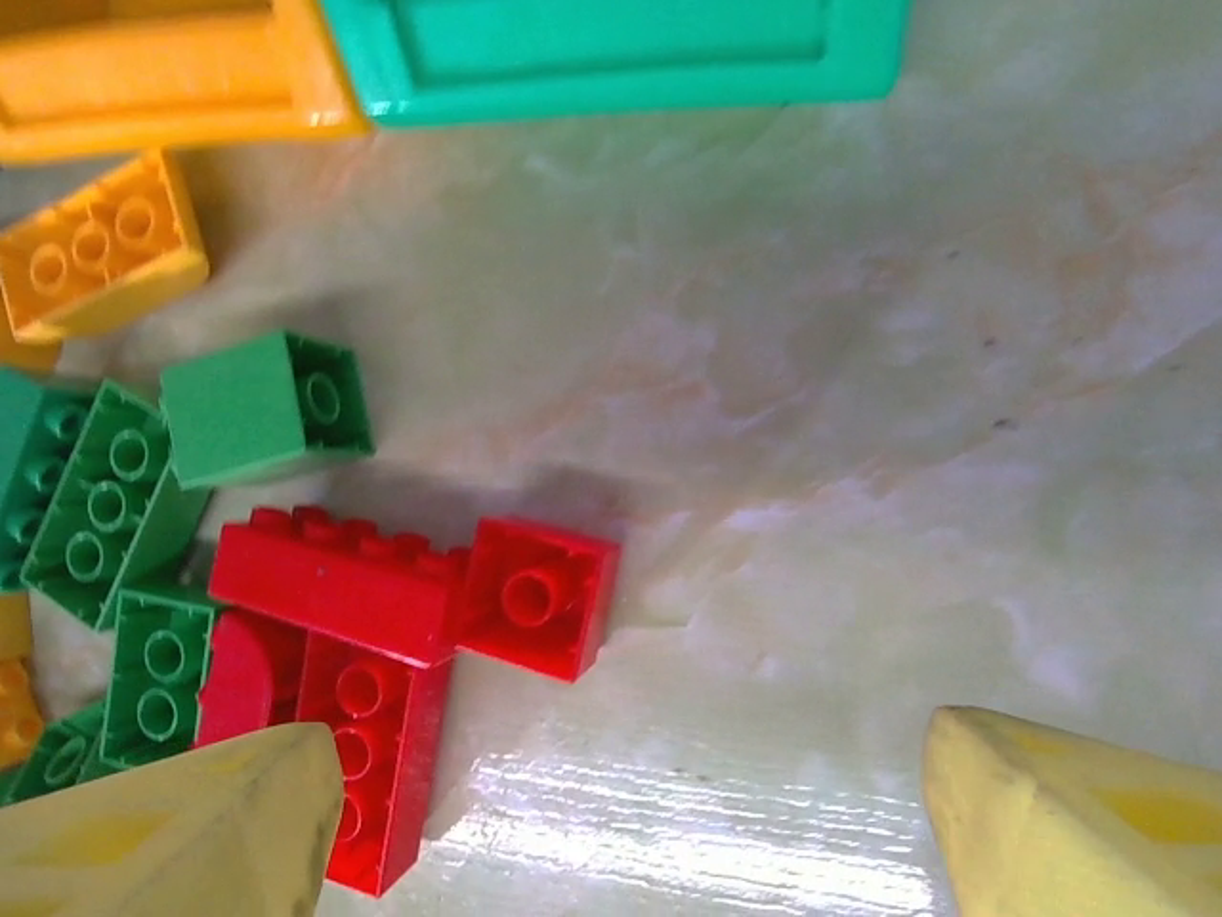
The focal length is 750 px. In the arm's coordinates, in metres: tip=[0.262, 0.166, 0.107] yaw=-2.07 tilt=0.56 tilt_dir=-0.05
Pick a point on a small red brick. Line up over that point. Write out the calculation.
Small red brick: at (535, 597)
Where the gripper would land: (727, 628)
Error right in the image: about -0.044 m
Error up in the image: about 0.009 m
Image right, in the arm's axes = (cos(yaw), sin(yaw)) = (cos(-2.07), sin(-2.07)) = (-0.479, -0.878)
Image up, in the arm's axes = (-sin(yaw), cos(yaw)) = (0.878, -0.479)
Move = error right * image right + error up * image up = -0.044 * (-0.479, -0.878) + 0.009 * (0.878, -0.479) = (0.029, 0.034) m
Goal = tip + move = (0.262, 0.166) + (0.029, 0.034) = (0.291, 0.200) m
Distance to move = sqrt(0.029^2 + 0.034^2) = 0.045 m
Lined up to begin with (within 0.02 m)? 0.045 >= 0.02, so no
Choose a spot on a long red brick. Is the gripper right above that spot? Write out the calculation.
Long red brick: at (335, 570)
Where the gripper would land: (727, 628)
Error right in the image: about -0.088 m
Error up in the image: about 0.017 m
Image right, in the arm's axes = (cos(yaw), sin(yaw)) = (cos(-2.07), sin(-2.07)) = (-0.479, -0.878)
Image up, in the arm's axes = (-sin(yaw), cos(yaw)) = (0.878, -0.479)
Move = error right * image right + error up * image up = -0.088 * (-0.479, -0.878) + 0.017 * (0.878, -0.479) = (0.057, 0.069) m
Goal = tip + move = (0.262, 0.166) + (0.057, 0.069) = (0.319, 0.235) m
Distance to move = sqrt(0.057^2 + 0.069^2) = 0.089 m
Lined up (within 0.02 m)? 0.089 >= 0.02, so no
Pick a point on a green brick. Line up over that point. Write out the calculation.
Green brick: at (258, 405)
Where the gripper would land: (727, 628)
Error right in the image: about -0.109 m
Error up in the image: about 0.057 m
Image right, in the arm's axes = (cos(yaw), sin(yaw)) = (cos(-2.07), sin(-2.07)) = (-0.479, -0.878)
Image up, in the arm's axes = (-sin(yaw), cos(yaw)) = (0.878, -0.479)
Move = error right * image right + error up * image up = -0.109 * (-0.479, -0.878) + 0.057 * (0.878, -0.479) = (0.102, 0.068) m
Goal = tip + move = (0.262, 0.166) + (0.102, 0.068) = (0.364, 0.234) m
Distance to move = sqrt(0.102^2 + 0.068^2) = 0.123 m
Lined up to begin with (within 0.02 m)? 0.123 >= 0.02, so no
